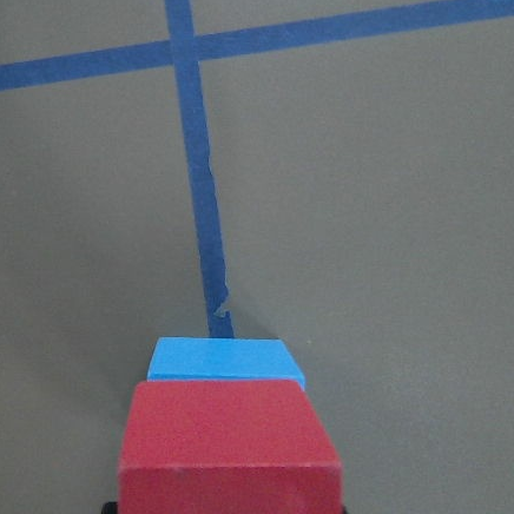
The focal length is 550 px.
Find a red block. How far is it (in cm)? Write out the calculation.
Position in the image: (211, 446)
Edges: (123, 447), (333, 447)
Span in pixels = 333 - 123 = 210 px
Physical span ~ 5.0 cm
Depth = focal length * physical span / span in pixels = 550 * 5.0 / 210 = 13.1 cm
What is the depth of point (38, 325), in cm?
22.4
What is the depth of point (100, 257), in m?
0.22
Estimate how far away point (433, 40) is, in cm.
21.6
